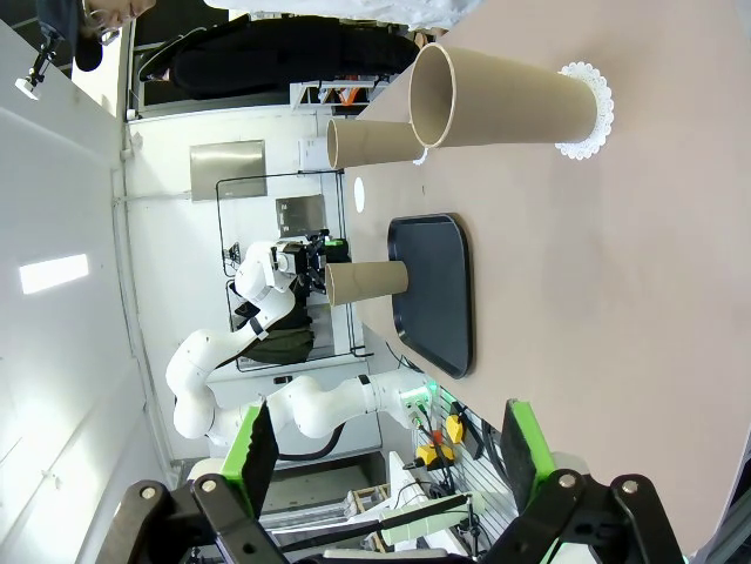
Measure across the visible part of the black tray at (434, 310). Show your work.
True size: about 26.2 cm
Edge pixels: (426, 216), (437, 365)
Apparent size = sqrt((437 - 426)^2 + (365 - 216)^2) = 149 px
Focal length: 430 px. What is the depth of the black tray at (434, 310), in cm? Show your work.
Distance = focal length * true size / apparent size = 430 * 26.2 / 149 = 75.6 cm
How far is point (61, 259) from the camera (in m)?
2.435
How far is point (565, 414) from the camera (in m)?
0.436
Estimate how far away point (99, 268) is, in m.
3.165
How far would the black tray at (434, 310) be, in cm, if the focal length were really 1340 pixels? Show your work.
Distance = focal length * true size / apparent size = 1340 * 26.2 / 149 = 235.6 cm
